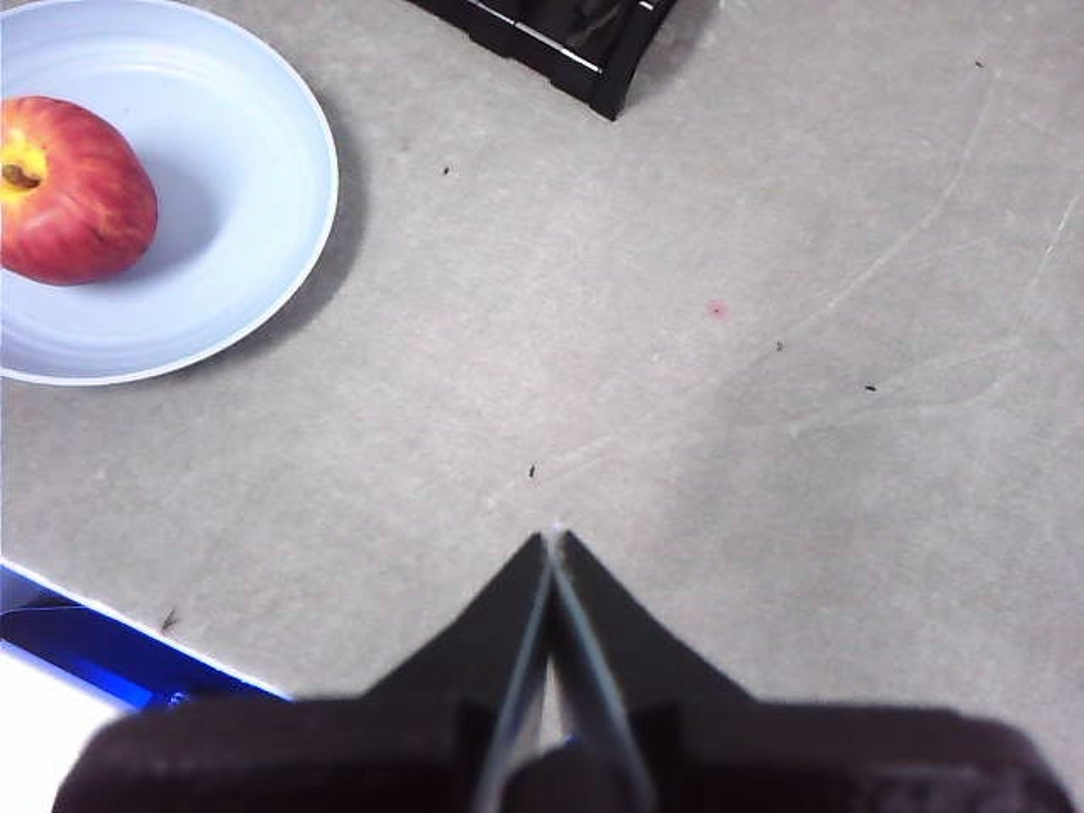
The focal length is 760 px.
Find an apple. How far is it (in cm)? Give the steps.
Pixel: (70, 187)
Opposite edges: (79, 105), (79, 283)
Size in the image = 283 - 105 = 178 px
Physical size: about 6.9 cm
Distance from the camera = focal length * physical size / size in the image = 760 * 6.9 / 178 = 29.5 cm
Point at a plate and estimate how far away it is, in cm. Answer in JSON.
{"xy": [239, 205], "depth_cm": 37.2}
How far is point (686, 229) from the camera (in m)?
0.417
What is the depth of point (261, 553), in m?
0.330
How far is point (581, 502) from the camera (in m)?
0.362
